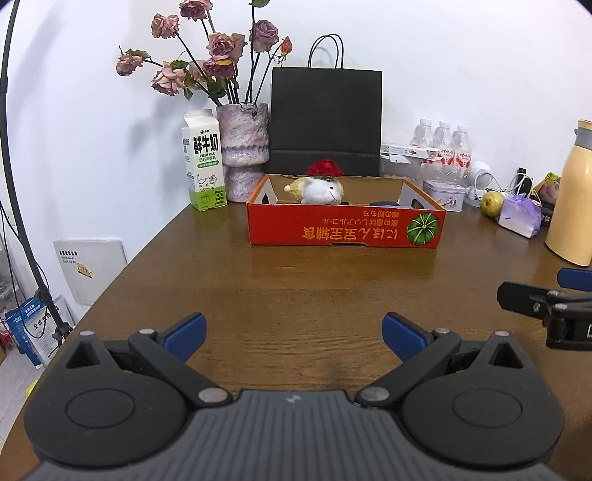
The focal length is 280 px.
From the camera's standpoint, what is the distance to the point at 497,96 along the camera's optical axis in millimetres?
581

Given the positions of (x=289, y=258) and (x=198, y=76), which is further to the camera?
(x=198, y=76)

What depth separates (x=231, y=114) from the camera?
55.2 centimetres

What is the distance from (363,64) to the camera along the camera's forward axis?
1.948 feet

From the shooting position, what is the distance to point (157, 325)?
0.28 m

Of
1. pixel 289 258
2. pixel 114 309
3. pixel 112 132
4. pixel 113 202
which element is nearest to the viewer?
pixel 114 309

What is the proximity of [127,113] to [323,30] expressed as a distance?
612 mm

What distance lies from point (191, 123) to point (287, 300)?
0.45 metres

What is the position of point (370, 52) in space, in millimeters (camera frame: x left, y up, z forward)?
(-199, 511, 576)

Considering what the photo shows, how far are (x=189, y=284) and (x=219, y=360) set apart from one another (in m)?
0.14

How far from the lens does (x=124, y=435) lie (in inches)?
1.51

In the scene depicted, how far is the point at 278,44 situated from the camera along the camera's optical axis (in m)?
0.58

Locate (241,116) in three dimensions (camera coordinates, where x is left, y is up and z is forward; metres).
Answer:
(0.118, 0.286, 0.554)

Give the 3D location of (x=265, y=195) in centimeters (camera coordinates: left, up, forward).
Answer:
(5.8, 10.0, 53.8)

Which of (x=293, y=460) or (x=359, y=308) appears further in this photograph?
(x=359, y=308)

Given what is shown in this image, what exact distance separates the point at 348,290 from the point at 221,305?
15.6 cm

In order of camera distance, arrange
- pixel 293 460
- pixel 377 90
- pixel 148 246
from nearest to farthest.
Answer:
pixel 293 460
pixel 148 246
pixel 377 90

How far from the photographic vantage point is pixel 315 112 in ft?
1.85

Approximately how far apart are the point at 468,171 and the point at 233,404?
82.9 centimetres

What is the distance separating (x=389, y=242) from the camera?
434 mm

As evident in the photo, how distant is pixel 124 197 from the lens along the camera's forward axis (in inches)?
30.38

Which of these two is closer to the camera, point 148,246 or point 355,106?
point 148,246

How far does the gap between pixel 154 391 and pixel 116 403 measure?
0.035 ft
